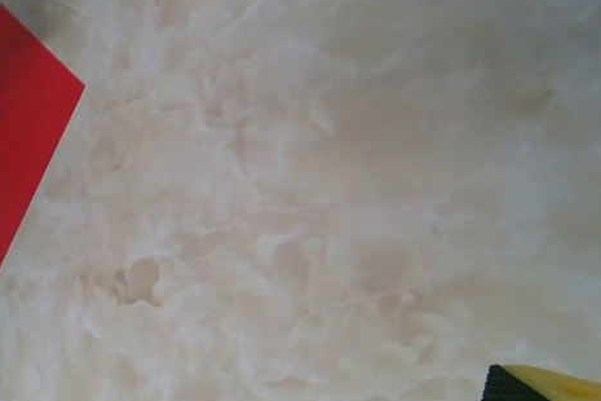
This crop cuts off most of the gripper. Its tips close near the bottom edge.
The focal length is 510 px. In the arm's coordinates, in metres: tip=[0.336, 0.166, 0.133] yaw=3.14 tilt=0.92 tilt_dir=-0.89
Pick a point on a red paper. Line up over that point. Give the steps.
Red paper: at (22, 95)
Spot straight below the gripper: (453, 348)
Offset right in the image ≈ -0.325 m
Offset up in the image ≈ 0.190 m
Image right, in the arm's axes = (cos(yaw), sin(yaw)) = (cos(3.14), sin(3.14)) = (-1.000, 0.002)
Image up, in the arm's axes = (-sin(yaw), cos(yaw)) = (-0.002, -1.000)
Move = offset right × image right + offset up × image up = -0.325 × (-1.000, 0.002) + 0.190 × (-0.002, -1.000) = (0.325, -0.191) m
Goal = tip + move = (0.336, 0.166) + (0.325, -0.191) = (0.661, -0.025) m
Length of the move = √(0.325² + (-0.191)²) = 0.377 m
Already lined up (within 0.02 m)? 0.377 ≥ 0.02, so no
